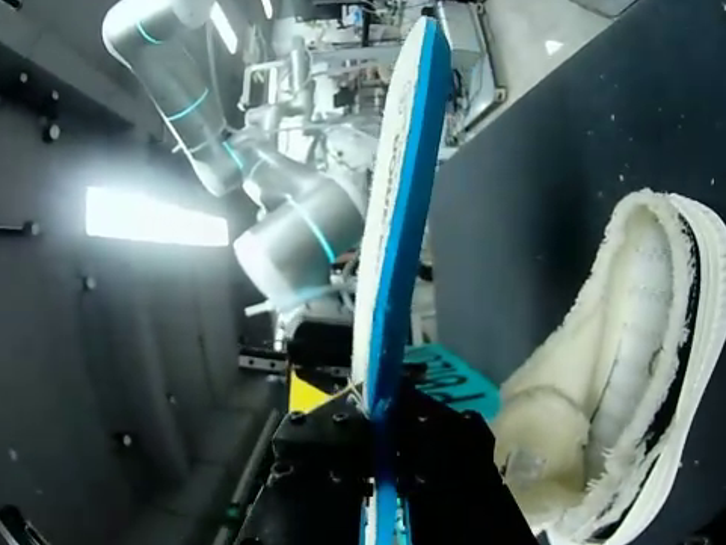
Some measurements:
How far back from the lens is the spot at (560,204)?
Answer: approx. 9.2 inches
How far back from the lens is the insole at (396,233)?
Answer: approx. 3.2 inches
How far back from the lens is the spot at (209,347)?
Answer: approx. 155.4 inches
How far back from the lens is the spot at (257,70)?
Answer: approx. 67.8 inches
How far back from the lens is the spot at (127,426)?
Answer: approx. 83.1 inches
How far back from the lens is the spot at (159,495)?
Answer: approx. 89.9 inches
